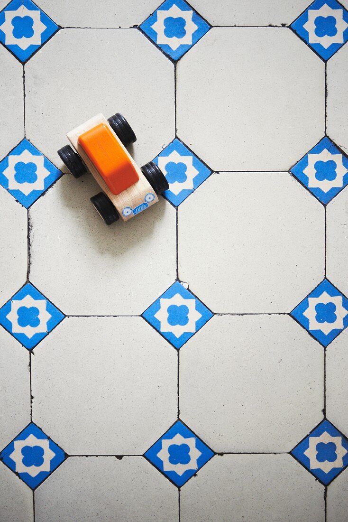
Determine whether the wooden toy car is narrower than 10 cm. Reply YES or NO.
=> YES
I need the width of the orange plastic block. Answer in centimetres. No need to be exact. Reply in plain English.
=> Somewhere near 3 cm.
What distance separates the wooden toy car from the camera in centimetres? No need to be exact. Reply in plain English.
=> Depth: 55 cm.
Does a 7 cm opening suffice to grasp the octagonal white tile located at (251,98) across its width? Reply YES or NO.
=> NO
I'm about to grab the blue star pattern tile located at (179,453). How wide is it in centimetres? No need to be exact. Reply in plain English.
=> Around 7 cm, I'd say.
